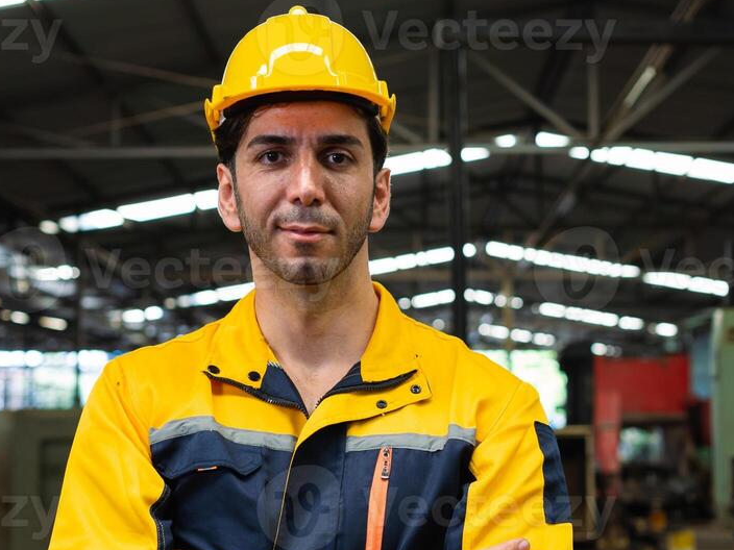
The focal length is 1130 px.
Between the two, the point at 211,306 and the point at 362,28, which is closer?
the point at 362,28

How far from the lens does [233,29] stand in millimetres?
10032

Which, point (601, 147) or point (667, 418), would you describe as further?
point (667, 418)

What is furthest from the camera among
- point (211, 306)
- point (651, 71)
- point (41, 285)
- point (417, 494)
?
point (211, 306)

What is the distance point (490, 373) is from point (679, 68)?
1096cm

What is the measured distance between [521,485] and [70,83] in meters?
9.61

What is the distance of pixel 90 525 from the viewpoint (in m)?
1.42

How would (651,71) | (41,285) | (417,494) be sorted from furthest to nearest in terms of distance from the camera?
1. (41,285)
2. (651,71)
3. (417,494)

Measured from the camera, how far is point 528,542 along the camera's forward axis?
144 cm

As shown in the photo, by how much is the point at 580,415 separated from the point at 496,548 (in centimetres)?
1095

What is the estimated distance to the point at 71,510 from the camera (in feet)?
4.74

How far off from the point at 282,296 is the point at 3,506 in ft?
12.1

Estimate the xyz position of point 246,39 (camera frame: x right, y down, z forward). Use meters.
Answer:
(-0.17, -0.33, 1.60)

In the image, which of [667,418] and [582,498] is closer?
[582,498]

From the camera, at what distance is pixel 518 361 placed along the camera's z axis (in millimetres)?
16978

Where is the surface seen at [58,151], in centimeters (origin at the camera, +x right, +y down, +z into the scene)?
(-283, -113, 1044)

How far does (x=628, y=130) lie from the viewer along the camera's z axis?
14.7m

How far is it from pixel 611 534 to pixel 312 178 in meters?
10.9

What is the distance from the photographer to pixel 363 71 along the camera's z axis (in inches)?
60.7

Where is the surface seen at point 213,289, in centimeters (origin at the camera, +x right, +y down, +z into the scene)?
(-272, 25, 2003)

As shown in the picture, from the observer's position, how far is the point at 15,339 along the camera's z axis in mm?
25555

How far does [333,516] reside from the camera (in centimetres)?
145

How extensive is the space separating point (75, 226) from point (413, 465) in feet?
45.5
